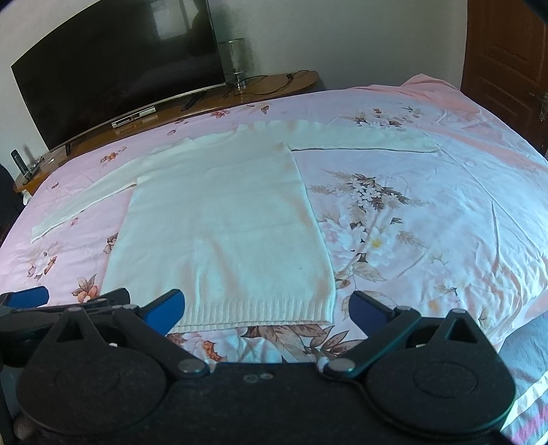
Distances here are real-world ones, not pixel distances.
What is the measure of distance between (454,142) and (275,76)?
1.085 meters

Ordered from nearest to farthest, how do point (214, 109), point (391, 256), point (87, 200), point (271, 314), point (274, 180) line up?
point (271, 314) → point (391, 256) → point (274, 180) → point (87, 200) → point (214, 109)

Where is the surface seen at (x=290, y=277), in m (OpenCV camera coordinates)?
(0.031, 0.062, 0.338)

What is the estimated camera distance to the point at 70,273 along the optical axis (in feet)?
1.294

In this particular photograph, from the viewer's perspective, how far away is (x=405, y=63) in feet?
4.143

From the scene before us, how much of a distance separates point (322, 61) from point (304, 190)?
4.183 ft

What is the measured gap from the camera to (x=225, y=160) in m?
0.558

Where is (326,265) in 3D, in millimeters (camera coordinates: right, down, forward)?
(80, 47, 341)

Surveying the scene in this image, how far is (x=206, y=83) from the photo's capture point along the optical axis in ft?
3.588

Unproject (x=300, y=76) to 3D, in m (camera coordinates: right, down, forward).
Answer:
(0.183, -0.857, 1.218)

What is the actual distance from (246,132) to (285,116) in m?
0.139

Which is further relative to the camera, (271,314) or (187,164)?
(187,164)

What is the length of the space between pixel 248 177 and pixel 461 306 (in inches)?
17.31

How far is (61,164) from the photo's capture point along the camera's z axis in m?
1.081

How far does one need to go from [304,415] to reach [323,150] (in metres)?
0.562

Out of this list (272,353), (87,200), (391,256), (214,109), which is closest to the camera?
(272,353)

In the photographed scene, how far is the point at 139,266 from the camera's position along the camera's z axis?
384mm

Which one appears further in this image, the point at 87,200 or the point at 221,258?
the point at 87,200

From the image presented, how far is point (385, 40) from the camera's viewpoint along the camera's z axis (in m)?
1.150

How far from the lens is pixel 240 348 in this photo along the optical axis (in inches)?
11.09

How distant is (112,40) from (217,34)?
0.582 metres

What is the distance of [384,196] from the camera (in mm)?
424

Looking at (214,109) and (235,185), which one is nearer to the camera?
(235,185)
